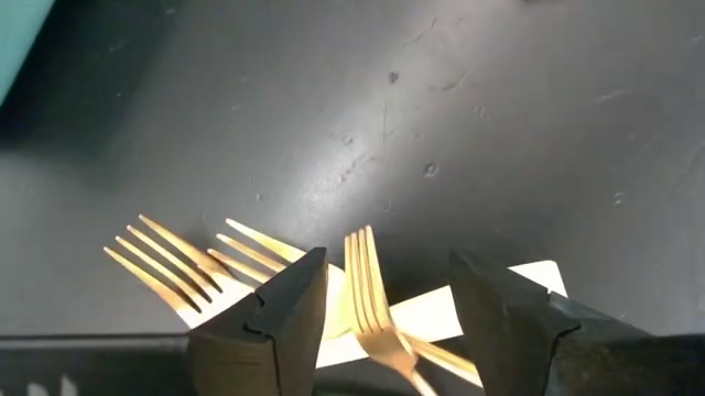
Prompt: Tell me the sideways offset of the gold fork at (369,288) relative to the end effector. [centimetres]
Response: 0.5 cm to the left.

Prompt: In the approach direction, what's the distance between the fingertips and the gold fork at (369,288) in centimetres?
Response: 1.0 cm.

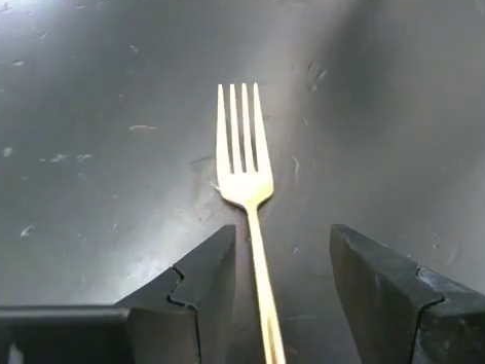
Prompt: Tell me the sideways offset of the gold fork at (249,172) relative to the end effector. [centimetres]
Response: 1.3 cm to the left.

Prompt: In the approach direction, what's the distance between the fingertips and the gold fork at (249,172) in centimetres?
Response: 6.4 cm.

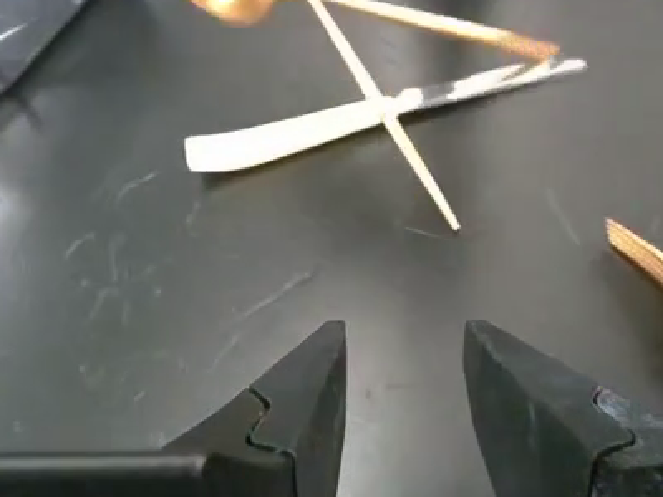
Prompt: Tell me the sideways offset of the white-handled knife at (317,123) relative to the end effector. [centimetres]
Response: 3.2 cm to the left.

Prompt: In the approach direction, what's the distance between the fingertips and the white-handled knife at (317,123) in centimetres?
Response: 19.8 cm.

